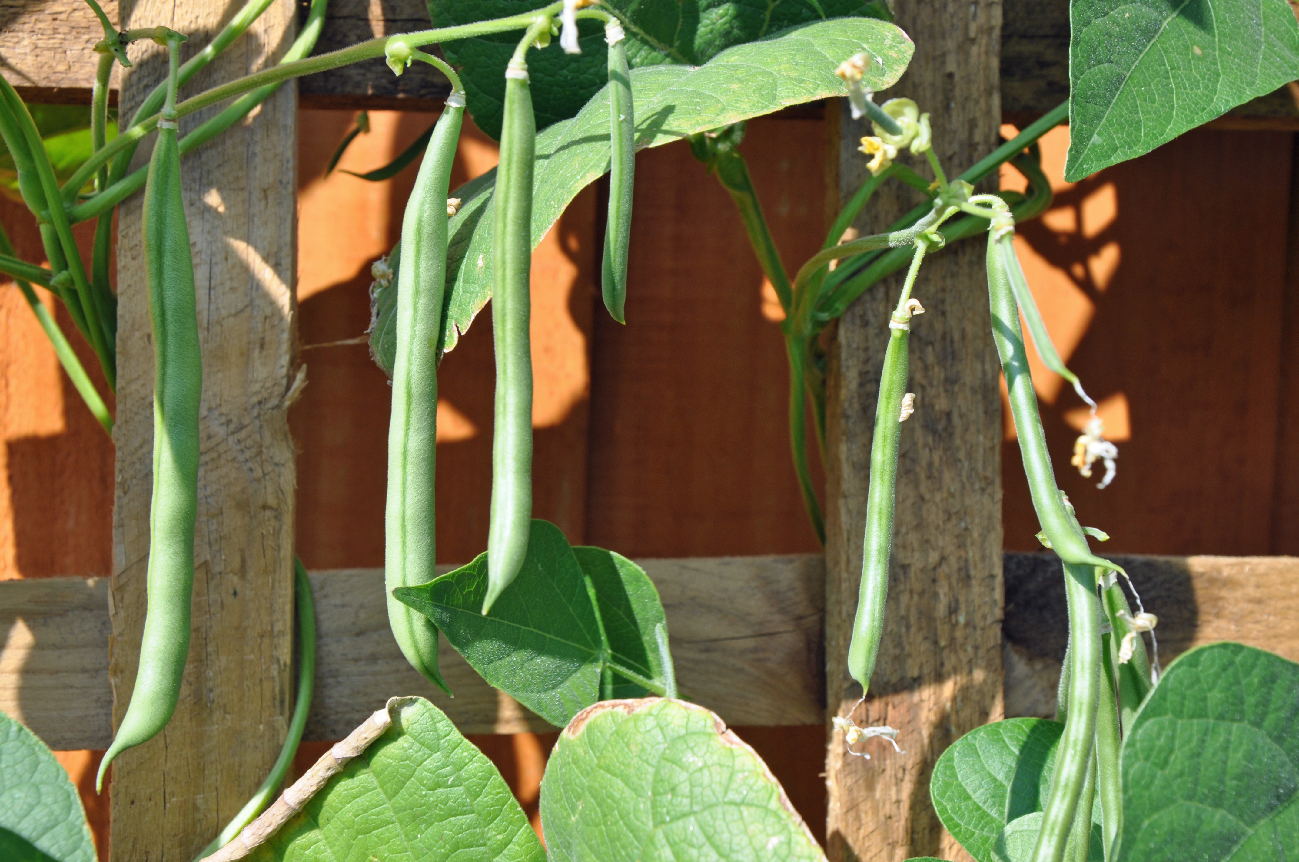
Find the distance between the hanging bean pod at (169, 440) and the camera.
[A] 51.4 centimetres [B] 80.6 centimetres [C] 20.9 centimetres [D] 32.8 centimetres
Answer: C
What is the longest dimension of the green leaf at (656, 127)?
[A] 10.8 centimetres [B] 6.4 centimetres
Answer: A
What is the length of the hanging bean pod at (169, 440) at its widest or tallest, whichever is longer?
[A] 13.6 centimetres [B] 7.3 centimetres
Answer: A
